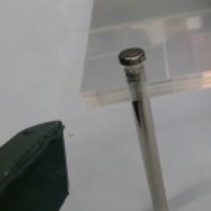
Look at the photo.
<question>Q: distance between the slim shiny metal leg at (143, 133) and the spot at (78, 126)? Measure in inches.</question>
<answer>2.8 in</answer>
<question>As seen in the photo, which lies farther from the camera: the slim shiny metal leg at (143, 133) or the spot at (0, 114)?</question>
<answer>the spot at (0, 114)</answer>
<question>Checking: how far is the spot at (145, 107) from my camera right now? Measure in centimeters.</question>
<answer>10.4 cm</answer>
